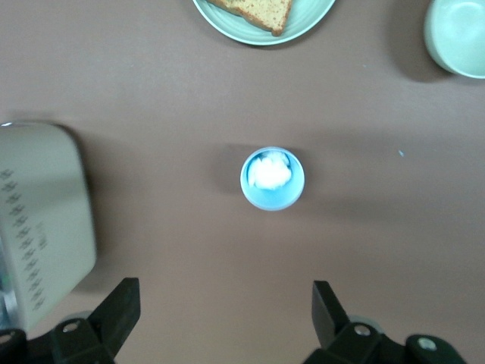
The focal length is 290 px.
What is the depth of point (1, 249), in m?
0.297
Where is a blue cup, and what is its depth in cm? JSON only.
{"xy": [271, 172], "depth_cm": 39.5}
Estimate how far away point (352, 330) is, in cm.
10.6
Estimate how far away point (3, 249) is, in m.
0.298
